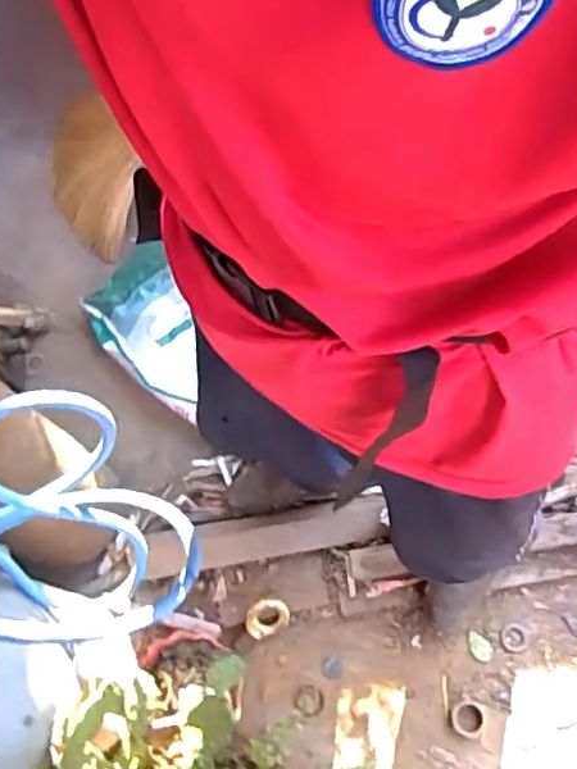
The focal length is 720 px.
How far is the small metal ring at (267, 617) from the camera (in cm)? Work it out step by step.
Opposite edges: (245, 619), (290, 619)
Real size ≈ 8.1 cm
Size in pixels = 290 - 245 = 45 px
Depth = focal length × real size / size in pixels = 720 × 8.1 / 45 = 129.6 cm
